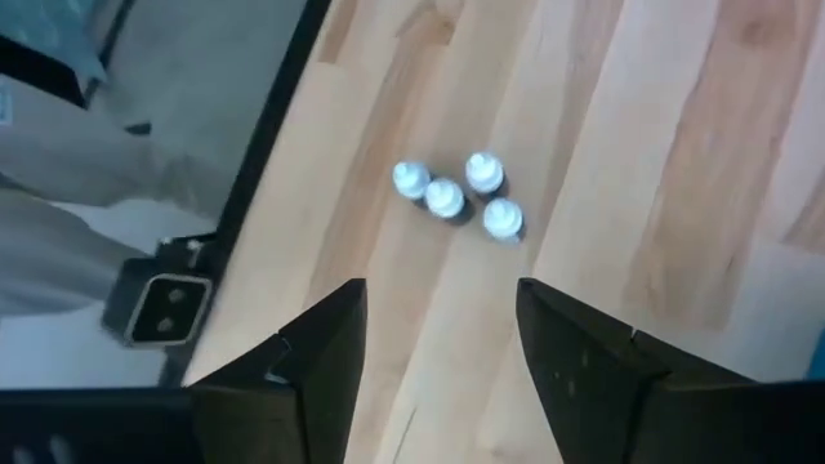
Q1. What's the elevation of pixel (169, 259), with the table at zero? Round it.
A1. It's 4 centimetres up.

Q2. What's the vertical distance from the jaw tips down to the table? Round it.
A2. I'd estimate 12 centimetres.

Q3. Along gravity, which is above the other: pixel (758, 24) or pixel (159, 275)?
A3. It's pixel (159, 275).

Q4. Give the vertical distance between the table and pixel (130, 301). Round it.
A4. Its height is 5 centimetres.

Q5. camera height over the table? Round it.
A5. It's 23 centimetres up.

